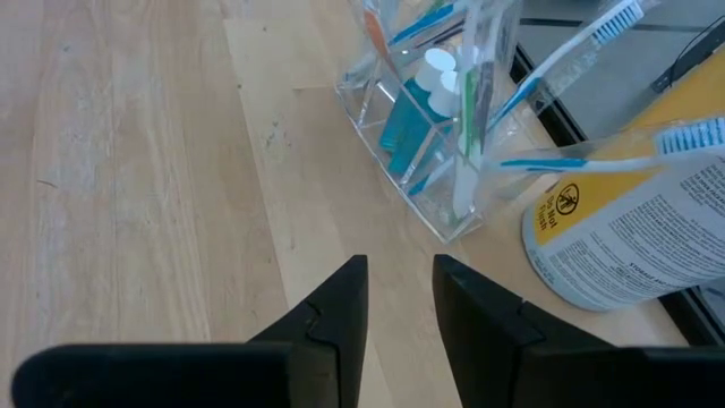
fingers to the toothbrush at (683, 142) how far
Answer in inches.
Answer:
Approximately 6.7 in.
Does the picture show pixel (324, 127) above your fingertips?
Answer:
Yes.
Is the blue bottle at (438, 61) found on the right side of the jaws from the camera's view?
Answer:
Yes.
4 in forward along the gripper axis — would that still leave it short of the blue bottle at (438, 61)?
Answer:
Yes.
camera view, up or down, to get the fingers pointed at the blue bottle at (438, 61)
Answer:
Up.
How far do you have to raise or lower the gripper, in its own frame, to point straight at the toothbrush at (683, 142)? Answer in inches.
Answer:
Up 0.9 in.
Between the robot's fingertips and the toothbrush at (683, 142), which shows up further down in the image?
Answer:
The robot's fingertips.
